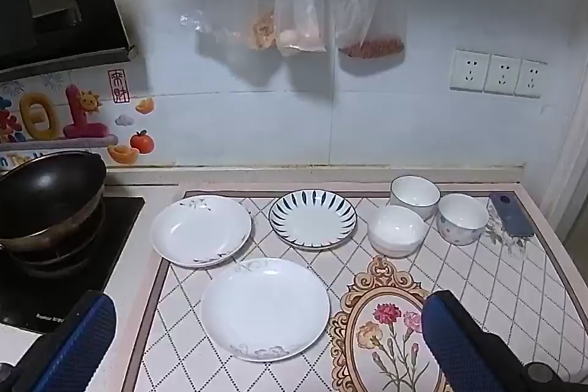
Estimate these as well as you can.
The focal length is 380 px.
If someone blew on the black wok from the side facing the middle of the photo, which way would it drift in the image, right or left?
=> left
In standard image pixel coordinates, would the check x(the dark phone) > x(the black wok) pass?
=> yes
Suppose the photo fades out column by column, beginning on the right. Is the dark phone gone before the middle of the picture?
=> yes
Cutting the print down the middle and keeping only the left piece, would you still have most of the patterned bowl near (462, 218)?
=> no
